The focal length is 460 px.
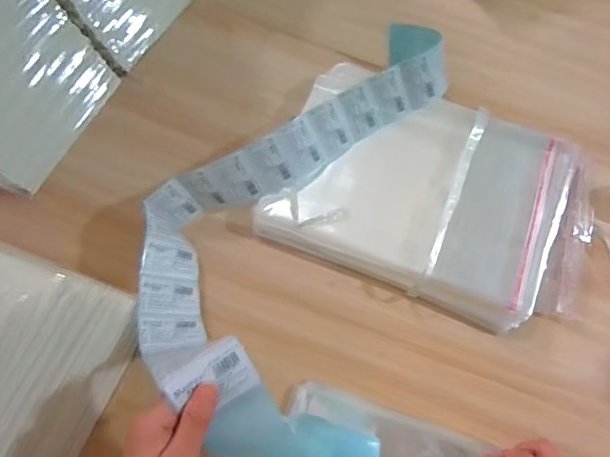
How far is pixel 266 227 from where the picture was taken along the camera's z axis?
1.795 ft

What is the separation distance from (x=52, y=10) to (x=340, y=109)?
330 mm

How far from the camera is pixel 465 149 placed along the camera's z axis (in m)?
0.528

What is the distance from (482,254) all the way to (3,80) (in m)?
0.554

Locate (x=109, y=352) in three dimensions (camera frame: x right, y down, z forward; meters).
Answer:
(-0.189, 0.123, 0.471)

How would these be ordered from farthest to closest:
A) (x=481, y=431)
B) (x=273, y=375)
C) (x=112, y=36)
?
(x=112, y=36) → (x=273, y=375) → (x=481, y=431)

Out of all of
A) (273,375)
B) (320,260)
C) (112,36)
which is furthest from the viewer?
(112,36)

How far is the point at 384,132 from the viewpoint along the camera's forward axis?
565 mm

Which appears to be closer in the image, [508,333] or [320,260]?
[508,333]

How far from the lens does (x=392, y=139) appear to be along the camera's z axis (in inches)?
22.06

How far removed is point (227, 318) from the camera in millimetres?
507

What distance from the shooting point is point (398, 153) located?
0.552 meters

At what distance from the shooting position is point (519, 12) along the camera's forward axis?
2.162ft

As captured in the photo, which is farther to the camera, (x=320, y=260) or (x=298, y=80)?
(x=298, y=80)

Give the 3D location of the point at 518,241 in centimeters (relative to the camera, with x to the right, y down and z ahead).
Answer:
(23.8, 1.4, 48.5)

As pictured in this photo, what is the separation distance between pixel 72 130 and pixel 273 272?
325 millimetres

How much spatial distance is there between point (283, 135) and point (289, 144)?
12 mm

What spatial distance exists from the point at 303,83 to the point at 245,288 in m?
0.295

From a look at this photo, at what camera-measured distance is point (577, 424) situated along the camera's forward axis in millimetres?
425

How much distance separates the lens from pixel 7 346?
0.371 m

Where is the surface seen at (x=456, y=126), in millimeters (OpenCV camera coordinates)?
(184, -123, 543)

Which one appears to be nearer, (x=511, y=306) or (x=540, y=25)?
(x=511, y=306)

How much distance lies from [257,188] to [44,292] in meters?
0.231
